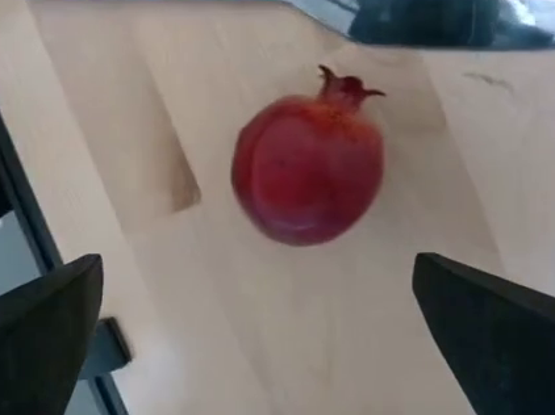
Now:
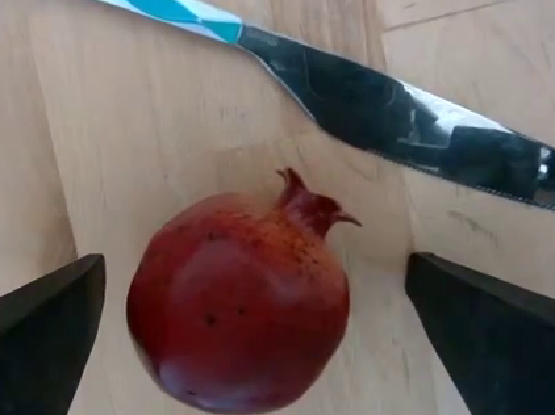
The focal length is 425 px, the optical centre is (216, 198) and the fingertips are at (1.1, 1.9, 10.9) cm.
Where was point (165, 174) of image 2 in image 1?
[244, 102]
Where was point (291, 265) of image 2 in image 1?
[336, 123]
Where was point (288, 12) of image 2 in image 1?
out of view
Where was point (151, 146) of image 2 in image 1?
[231, 86]
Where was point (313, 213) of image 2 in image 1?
[345, 92]
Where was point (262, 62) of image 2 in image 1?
[293, 3]
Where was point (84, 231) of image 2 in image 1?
[196, 159]
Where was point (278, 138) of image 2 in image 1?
[319, 56]
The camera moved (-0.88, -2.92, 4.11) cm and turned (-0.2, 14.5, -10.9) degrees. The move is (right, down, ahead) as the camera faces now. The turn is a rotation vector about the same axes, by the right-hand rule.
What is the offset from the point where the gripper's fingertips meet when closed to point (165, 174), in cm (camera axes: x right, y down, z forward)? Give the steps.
In image 1: (244, 102)
Lens distortion: small
With the camera's turn undone = (244, 102) rotated by (0.2, -14.5, 10.9) degrees = (154, 96)
Disparity in y = 96 − 174 = -78 px
Pixels from centre = 96 − 198 = -102 px
Depth = (focal length × move down − pixels from centre × move ahead) / disparity = (425 × (-2.92) − (-102) × 4.11) / (-78) = (-1241 − (-419.22)) / (-78) = -821.78 / (-78) = 10.5 cm
Right of the camera = (x − centre x) × depth / focal length = (165 − 216) × 10.5 / 425 = -1.3 cm
Down from the camera = (y − centre y) × depth / focal length = (174 − 198) × 10.5 / 425 = -0.6 cm
From the fingertips = (right, down, depth) − fingertips = (-1.3, -0.6, 10.5) − (1.1, 1.9, 10.9) = (-2.4, -2.5, -0.4) cm
If I closed now, would that point be between the fingertips? no
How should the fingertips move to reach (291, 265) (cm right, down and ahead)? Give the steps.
In image 1: (336, 123)
Lens distortion: small
With the camera's turn undone = (336, 123) rotated by (0.2, -14.5, 10.9) degrees = (238, 138)
Disparity in y = 138 − 265 = -127 px
Pixels from centre = 138 − 198 = -60 px
Depth = (focal length × move down − pixels from centre × move ahead) / disparity = (425 × (-2.92) − (-60) × 4.11) / (-127) = (-1241 − (-246.6)) / (-127) = -994.4 / (-127) = 7.8 cm
Right of the camera = (x − centre x) × depth / focal length = (291 − 216) × 7.8 / 425 = 1.4 cm
Down from the camera = (y − centre y) × depth / focal length = (265 − 198) × 7.8 / 425 = 1.2 cm
From the fingertips = (right, down, depth) − fingertips = (1.4, 1.2, 7.8) − (1.1, 1.9, 10.9) = (0.3, -0.7, -3.1) cm
If I closed now, would that point be between the fingertips? maybe
